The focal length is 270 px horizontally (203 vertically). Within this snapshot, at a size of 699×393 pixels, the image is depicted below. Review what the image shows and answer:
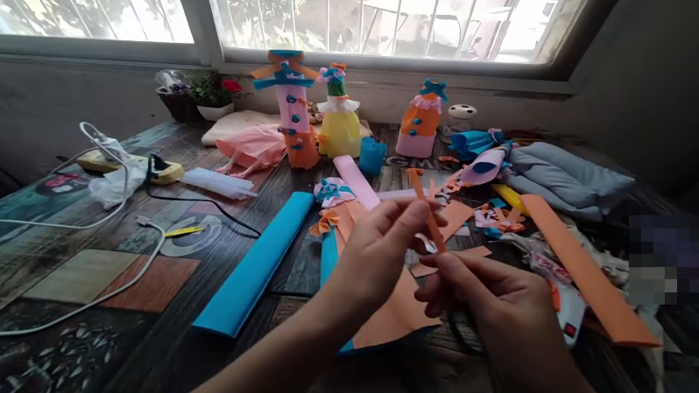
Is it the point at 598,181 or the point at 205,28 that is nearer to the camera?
the point at 598,181

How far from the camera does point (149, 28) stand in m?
2.340

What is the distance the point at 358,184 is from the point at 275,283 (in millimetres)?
243

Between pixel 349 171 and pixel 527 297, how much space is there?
1.347 ft

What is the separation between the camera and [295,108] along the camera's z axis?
1.503 ft

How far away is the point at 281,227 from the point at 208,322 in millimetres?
153

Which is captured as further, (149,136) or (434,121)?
(149,136)

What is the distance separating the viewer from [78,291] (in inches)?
15.05

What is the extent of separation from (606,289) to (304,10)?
4.569 metres

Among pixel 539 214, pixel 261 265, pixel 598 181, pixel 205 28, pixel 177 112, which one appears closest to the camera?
pixel 261 265

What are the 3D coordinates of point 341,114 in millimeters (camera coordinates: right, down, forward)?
(-16, -222, 527)

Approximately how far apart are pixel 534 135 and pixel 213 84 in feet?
3.014

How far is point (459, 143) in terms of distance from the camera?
59.4cm

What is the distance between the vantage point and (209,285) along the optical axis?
39.7 centimetres

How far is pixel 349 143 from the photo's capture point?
585 millimetres

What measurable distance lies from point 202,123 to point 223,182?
40.6 centimetres

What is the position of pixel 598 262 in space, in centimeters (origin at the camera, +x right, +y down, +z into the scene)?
(32.8, 11.2, 38.4)

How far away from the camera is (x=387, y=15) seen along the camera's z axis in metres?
2.404

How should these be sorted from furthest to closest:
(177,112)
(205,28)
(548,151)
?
(177,112) > (205,28) > (548,151)

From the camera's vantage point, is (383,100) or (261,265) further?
(383,100)

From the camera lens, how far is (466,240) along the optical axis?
0.442 metres

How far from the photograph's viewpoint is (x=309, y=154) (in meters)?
0.561

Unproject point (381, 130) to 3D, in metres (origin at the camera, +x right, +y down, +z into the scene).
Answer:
(0.087, -0.244, 0.726)
